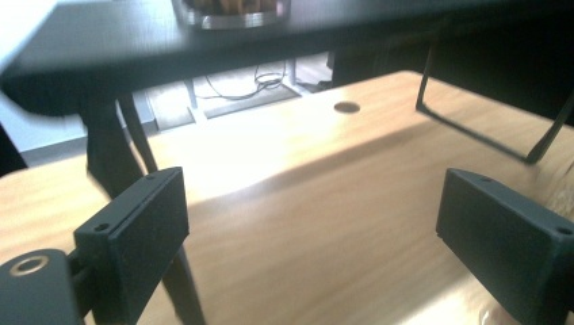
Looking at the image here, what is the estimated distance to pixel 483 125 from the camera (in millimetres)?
477

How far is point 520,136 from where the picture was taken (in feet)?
1.475

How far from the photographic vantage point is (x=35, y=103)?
0.350 feet

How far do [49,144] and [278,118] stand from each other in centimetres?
155.2

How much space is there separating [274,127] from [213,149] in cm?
10.9

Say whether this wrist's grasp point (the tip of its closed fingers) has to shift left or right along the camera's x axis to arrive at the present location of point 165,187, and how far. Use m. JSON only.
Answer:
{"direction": "left", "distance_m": 0.044}

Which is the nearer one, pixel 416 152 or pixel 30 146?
pixel 416 152

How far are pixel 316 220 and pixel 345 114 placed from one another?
262mm

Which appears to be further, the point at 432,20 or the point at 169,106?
the point at 169,106

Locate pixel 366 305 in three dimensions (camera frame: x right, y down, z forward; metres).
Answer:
(0.067, 0.120, 0.247)

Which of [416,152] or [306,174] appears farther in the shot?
[416,152]

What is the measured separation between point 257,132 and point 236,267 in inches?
9.98

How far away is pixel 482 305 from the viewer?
0.243 meters

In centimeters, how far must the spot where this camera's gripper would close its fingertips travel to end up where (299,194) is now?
25.0

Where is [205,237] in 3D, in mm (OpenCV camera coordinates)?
(-87, 80, 312)

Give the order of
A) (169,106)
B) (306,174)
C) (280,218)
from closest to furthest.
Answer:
(280,218)
(306,174)
(169,106)

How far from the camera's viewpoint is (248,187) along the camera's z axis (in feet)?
1.231

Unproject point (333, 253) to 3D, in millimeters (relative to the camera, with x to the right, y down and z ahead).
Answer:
(46, 90, 290)

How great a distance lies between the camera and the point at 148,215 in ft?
0.236

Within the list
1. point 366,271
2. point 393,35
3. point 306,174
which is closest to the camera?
point 393,35

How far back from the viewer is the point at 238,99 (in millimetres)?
2080

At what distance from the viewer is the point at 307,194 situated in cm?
36.1

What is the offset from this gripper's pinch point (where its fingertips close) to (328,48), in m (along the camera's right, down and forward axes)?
(0.011, -0.064, 0.031)

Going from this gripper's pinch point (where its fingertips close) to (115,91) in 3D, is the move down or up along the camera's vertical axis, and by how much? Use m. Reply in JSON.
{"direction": "up", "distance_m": 0.035}

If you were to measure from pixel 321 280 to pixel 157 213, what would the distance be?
222 mm

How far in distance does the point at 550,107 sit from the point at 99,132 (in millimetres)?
639

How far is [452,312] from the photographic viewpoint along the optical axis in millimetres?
239
